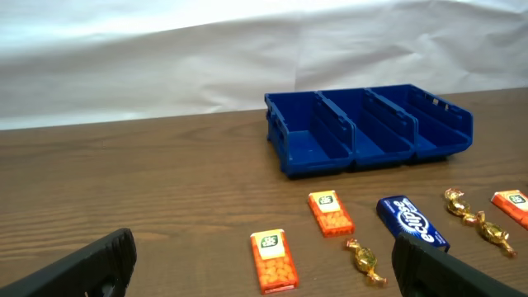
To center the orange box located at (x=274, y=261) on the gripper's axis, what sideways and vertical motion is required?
0.8 centimetres to the right / 14.9 centimetres down

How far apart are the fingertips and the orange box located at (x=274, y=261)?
19.3 centimetres

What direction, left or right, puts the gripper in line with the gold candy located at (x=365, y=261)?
right

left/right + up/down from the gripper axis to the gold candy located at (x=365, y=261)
10.1 centimetres to the right / 14.7 centimetres down

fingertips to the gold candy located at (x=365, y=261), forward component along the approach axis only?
12.6 centimetres

